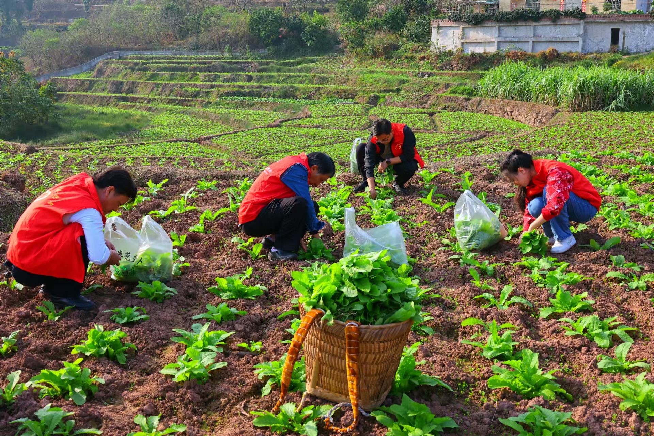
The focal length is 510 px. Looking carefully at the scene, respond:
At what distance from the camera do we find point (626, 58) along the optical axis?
85.4 ft

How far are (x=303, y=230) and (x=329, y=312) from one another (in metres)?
2.35

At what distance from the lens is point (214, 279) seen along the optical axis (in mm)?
4641

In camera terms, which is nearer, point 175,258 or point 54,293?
point 54,293

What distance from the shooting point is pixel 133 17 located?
53.9 meters

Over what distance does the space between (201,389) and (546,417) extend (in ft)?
6.49

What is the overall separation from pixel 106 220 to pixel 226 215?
1.91 meters

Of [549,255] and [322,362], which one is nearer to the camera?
[322,362]

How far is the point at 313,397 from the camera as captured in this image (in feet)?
9.75

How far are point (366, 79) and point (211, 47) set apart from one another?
23.0 metres

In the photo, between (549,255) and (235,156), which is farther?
(235,156)

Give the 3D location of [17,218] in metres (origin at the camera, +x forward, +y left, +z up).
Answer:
(6.77, 4.07, -0.01)

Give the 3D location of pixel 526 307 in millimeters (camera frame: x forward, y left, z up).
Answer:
(4109, -1594, -712)

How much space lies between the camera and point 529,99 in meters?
19.0

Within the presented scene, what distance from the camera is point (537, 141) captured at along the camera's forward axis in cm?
1203

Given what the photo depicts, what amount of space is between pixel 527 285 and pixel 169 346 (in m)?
2.96

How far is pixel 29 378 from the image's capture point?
3.09 m

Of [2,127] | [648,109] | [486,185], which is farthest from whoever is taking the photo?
[2,127]

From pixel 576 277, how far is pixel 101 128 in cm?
1999

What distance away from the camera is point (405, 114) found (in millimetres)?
20375

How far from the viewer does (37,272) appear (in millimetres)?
3883

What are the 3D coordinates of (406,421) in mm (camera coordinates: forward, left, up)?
(2664, -414, -1056)

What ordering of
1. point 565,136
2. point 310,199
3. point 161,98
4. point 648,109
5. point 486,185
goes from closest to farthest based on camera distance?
point 310,199, point 486,185, point 565,136, point 648,109, point 161,98
